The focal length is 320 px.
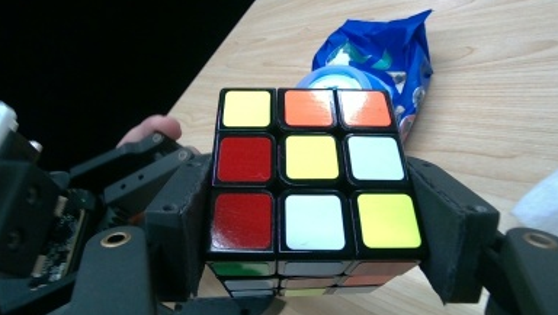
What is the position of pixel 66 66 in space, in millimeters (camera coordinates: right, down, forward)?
(-542, -233, 797)

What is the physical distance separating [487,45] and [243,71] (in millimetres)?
300

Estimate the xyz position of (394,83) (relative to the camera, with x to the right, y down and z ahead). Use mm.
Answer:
(95, -61, 258)

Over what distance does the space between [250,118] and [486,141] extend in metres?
0.174

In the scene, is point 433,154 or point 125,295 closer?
point 125,295

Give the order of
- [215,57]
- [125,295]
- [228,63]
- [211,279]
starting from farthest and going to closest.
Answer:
[215,57] > [228,63] > [211,279] > [125,295]

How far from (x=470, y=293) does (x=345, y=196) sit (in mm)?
36

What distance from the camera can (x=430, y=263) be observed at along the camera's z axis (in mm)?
80

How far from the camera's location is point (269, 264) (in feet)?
0.265

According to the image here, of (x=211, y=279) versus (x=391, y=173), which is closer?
(x=391, y=173)

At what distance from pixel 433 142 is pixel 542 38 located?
0.106 metres

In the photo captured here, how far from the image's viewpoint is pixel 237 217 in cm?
8.3

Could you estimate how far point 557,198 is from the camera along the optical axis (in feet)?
0.530

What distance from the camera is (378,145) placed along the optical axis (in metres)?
0.096

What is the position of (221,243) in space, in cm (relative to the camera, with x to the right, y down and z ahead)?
(-1.5, 2.2, 8.0)

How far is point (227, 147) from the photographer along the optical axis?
0.312 ft

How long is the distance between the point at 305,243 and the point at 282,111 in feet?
0.145

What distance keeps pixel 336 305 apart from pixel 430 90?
6.93 inches

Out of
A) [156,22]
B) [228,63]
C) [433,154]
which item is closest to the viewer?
[433,154]

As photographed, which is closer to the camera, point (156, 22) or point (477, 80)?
point (477, 80)

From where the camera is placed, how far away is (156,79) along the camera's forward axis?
0.973 meters

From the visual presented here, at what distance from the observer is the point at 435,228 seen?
0.255 feet

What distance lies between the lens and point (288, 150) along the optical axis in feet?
0.310
